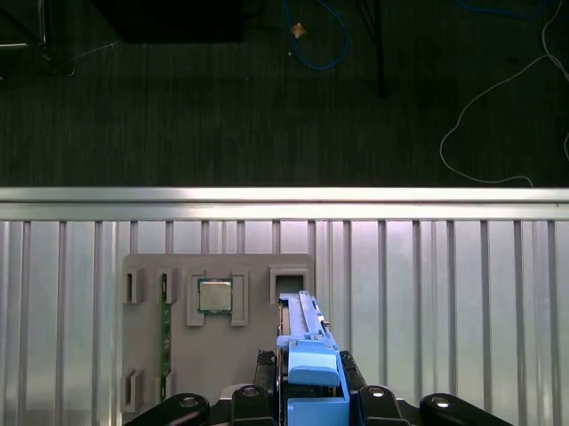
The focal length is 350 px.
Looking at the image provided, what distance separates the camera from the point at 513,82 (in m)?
1.266

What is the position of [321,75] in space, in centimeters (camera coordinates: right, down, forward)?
(12.9, -49.7, 123.3)

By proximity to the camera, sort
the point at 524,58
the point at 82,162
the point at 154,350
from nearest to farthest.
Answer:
the point at 154,350, the point at 82,162, the point at 524,58

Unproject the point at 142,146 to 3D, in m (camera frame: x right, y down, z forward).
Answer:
(-0.486, -0.241, 1.200)

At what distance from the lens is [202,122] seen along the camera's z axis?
1.210 m

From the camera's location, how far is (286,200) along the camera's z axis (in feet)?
1.299

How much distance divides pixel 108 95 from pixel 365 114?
89.5 centimetres

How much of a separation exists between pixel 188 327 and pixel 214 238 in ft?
0.327

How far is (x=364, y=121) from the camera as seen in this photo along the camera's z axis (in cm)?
123.2

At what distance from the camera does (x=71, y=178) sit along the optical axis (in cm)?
118.8

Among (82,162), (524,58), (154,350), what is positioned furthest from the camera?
(524,58)

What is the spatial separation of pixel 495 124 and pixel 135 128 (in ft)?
4.178

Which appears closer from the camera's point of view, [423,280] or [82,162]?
[423,280]

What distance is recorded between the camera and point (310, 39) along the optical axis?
123.7 cm

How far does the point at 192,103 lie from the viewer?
3.979 ft

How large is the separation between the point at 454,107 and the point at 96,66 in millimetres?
1270

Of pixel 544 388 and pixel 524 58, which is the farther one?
pixel 524 58

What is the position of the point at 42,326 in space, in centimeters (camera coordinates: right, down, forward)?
(-26.5, 12.0, 38.1)

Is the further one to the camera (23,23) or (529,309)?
(23,23)

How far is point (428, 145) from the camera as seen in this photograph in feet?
4.064

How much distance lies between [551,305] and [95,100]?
4.425 ft

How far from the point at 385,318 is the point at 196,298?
209 millimetres

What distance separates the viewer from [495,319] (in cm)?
39.6
